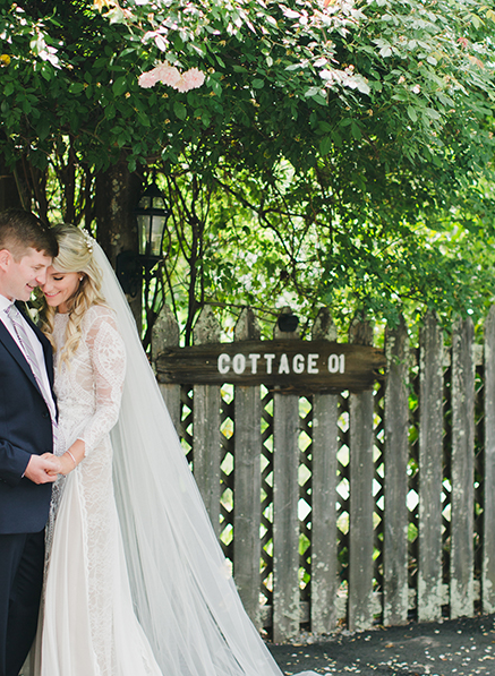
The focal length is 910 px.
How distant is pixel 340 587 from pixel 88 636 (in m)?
2.37

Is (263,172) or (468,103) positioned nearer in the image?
(468,103)

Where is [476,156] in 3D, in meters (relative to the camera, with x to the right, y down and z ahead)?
(1.18, -0.94, 4.68)

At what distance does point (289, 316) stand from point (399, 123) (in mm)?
1350

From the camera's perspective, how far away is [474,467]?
18.6ft

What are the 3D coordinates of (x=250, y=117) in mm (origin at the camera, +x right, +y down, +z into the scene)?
(17, -1069, 4328)

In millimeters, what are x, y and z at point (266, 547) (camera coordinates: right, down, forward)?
(108, 1191, 5248)

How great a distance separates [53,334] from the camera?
3847mm

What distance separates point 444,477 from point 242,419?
5.00ft

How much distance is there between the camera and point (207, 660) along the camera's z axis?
4.03 m

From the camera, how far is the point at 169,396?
4736 millimetres

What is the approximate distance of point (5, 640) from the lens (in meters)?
3.43

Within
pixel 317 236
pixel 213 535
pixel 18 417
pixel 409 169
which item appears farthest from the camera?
pixel 317 236

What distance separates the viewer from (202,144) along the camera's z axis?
197 inches

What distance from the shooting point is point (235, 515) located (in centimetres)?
489

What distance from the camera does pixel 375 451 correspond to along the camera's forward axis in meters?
5.39

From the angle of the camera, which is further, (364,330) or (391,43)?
(364,330)

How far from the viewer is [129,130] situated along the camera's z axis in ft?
12.0

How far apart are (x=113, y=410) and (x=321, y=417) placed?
170 cm

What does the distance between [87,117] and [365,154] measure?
4.97 ft

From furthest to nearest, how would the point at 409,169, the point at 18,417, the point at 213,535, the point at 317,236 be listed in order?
the point at 317,236
the point at 409,169
the point at 213,535
the point at 18,417

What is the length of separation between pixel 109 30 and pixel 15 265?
978 millimetres

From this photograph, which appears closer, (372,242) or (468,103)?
(468,103)
